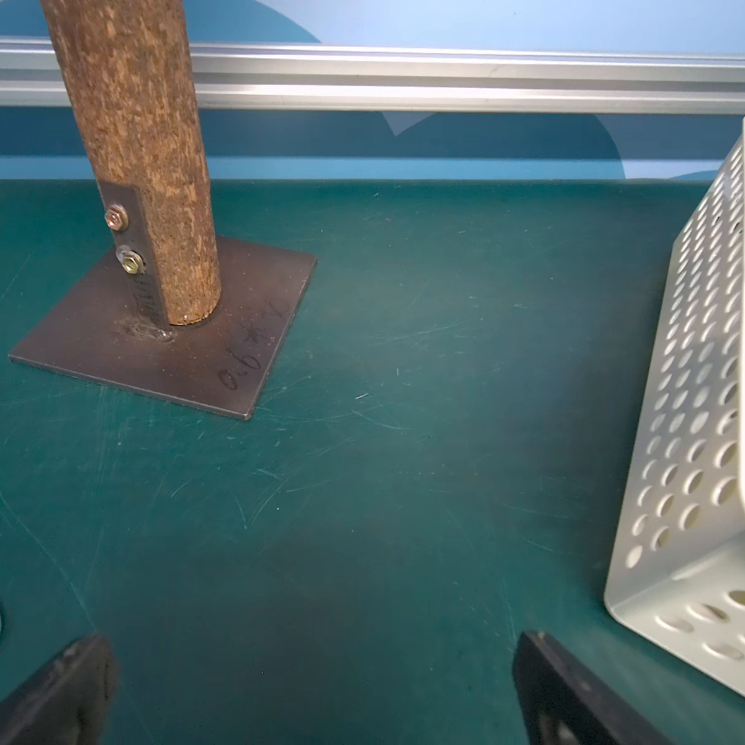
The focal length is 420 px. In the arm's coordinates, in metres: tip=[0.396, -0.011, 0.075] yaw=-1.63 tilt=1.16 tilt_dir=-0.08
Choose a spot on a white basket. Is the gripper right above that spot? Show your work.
White basket: at (706, 588)
Going straight down, the gripper lands at: (310, 686)
Gap right in the image ~ 0.119 m
Gap up in the image ~ 0.018 m
Image right, in the arm's axes = (cos(yaw), sin(yaw)) = (cos(-1.63), sin(-1.63)) = (-0.059, -0.998)
Image up, in the arm's axes = (-sin(yaw), cos(yaw)) = (0.998, -0.059)
Move = gap right * image right + gap up * image up = 0.119 * (-0.059, -0.998) + 0.018 * (0.998, -0.059) = (0.011, -0.120) m
Target = tip + move = (0.396, -0.011) + (0.011, -0.120) = (0.407, -0.131) m
Distance to move = sqrt(0.011**2 + (-0.120)**2) = 0.121 m
Lined up (within 0.02 m)? 0.121 >= 0.02, so no
